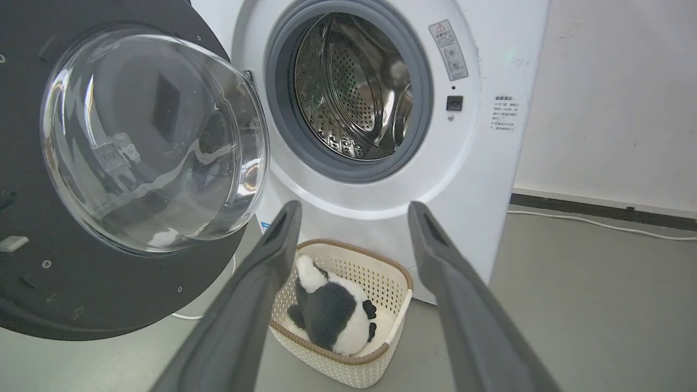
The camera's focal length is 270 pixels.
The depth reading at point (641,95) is 25.2 inches.
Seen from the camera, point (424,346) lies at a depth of 22.1 inches.
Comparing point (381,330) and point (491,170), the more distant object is point (381,330).
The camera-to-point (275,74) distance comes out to 20.4 inches.
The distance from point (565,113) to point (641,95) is 6.5 inches.
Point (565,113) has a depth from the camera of 29.0 inches.
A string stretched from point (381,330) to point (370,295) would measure 3.6 inches.
